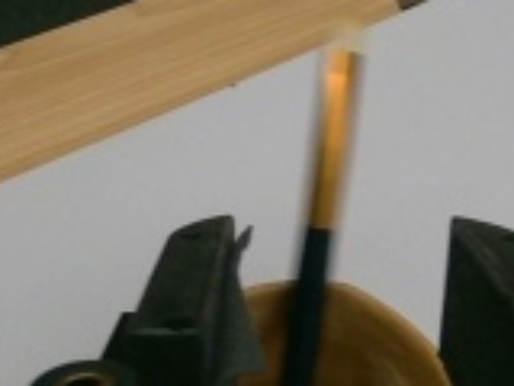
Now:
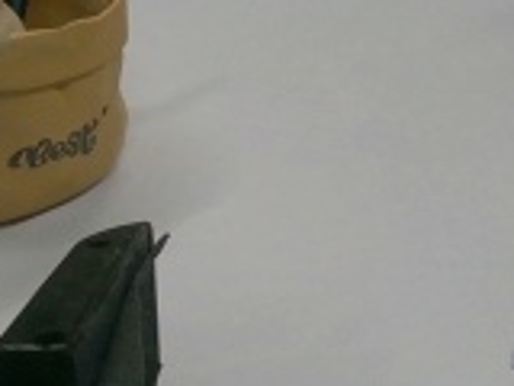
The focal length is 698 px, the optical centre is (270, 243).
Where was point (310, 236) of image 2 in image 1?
out of view
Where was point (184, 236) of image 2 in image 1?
out of view
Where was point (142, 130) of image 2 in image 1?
out of view
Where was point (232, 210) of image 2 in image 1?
out of view
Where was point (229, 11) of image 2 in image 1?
out of view
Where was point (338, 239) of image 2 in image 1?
out of view
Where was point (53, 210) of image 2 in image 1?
out of view
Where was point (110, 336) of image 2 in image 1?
on the gripper
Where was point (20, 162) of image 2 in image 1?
out of view
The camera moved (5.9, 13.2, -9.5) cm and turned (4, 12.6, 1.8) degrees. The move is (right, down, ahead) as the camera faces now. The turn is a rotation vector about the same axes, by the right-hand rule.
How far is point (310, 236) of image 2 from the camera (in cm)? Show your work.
Same point in image 1: out of view, so can't triangulate
Depth by eye ≈ 28.3 cm
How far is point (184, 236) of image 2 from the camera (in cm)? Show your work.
Same point in image 1: out of view, so can't triangulate
Depth by eye ≈ 26.8 cm
